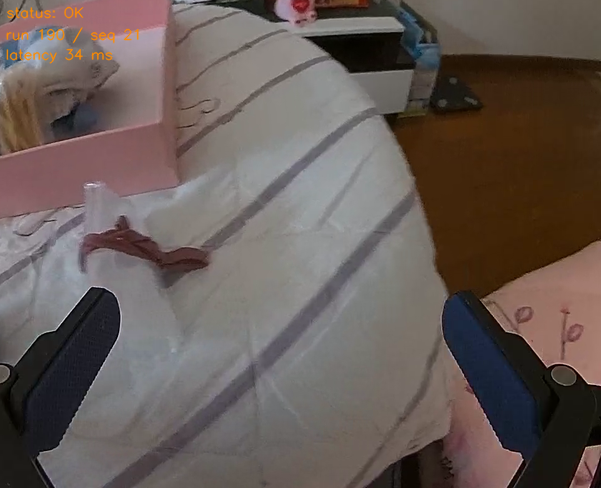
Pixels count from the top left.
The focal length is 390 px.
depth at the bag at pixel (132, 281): 16.0cm
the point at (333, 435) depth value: 14.7cm
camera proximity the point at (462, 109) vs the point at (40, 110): the point at (40, 110)
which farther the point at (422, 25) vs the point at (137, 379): the point at (422, 25)
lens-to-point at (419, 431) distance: 16.0cm
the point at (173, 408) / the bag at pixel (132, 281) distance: 5.9cm
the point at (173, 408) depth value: 14.8cm
